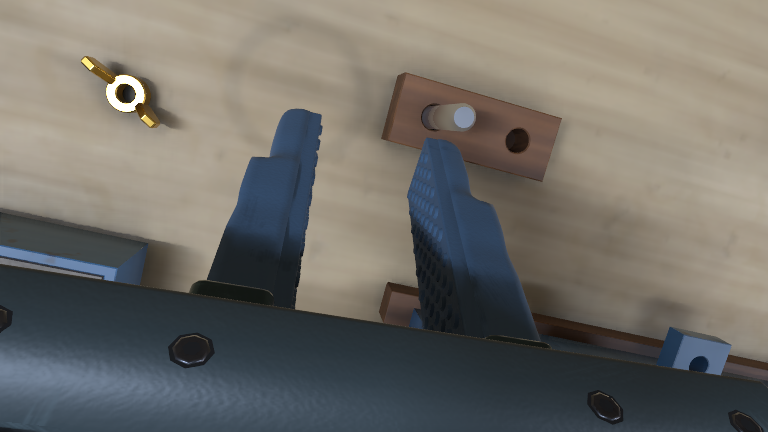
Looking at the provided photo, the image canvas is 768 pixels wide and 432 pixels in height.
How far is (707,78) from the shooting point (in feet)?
1.051

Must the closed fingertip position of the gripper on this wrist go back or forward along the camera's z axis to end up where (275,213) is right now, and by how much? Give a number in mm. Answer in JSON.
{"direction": "back", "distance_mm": 50}

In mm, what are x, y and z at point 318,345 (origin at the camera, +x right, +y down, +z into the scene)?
(-8, 15, 63)

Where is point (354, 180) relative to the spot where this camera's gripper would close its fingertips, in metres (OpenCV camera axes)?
(-0.012, -0.003, 0.148)

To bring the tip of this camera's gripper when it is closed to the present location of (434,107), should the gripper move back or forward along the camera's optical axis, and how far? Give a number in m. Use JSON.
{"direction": "forward", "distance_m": 0.109}

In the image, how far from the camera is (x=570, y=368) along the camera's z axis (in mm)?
70

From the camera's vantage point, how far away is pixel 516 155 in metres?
0.286

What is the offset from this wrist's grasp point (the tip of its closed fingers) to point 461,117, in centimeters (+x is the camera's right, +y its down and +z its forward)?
(3.8, -2.5, 7.3)

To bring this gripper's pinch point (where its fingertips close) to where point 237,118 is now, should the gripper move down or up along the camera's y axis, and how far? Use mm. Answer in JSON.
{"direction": "up", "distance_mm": 35}

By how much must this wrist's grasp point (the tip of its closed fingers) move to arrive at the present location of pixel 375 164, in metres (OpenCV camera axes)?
(0.000, -0.012, 0.148)

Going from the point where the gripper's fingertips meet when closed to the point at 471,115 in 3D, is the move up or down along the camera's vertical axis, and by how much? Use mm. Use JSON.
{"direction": "up", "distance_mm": 26}

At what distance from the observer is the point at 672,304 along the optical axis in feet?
1.134

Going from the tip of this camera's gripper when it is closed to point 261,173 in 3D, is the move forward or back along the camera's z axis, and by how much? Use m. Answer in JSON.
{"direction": "back", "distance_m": 0.040}

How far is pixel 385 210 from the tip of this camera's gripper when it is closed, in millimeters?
154

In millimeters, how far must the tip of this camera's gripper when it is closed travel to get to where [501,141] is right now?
150

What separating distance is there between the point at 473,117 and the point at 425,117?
4.8 centimetres

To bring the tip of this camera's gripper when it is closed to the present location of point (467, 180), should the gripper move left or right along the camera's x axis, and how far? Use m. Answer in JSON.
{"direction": "right", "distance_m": 0.026}

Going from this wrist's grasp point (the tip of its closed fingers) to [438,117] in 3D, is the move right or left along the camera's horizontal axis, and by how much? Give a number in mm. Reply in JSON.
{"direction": "right", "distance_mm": 30}
